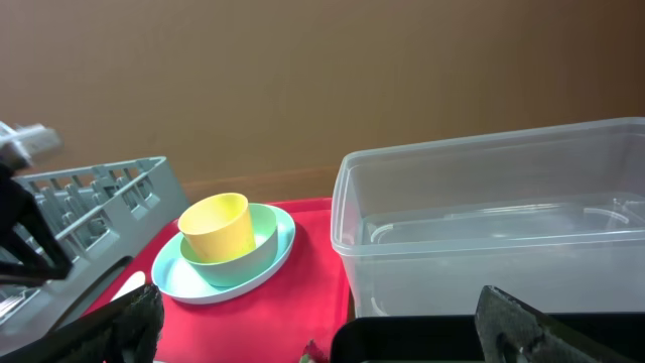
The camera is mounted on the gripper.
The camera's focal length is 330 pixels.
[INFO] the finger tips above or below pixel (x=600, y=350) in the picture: Above.
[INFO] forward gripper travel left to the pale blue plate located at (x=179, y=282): 23.0 centimeters.
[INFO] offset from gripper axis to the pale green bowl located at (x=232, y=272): Left 9.4 centimeters, then down 16.2 centimeters.
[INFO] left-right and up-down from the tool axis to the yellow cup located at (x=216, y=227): Left 11.2 centimeters, then down 11.9 centimeters.
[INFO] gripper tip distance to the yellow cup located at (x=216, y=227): 27.7 centimeters.
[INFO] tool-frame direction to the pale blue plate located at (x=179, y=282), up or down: Down.
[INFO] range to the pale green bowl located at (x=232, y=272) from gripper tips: 27.5 centimeters.
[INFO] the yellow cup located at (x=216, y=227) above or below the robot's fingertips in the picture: Above.
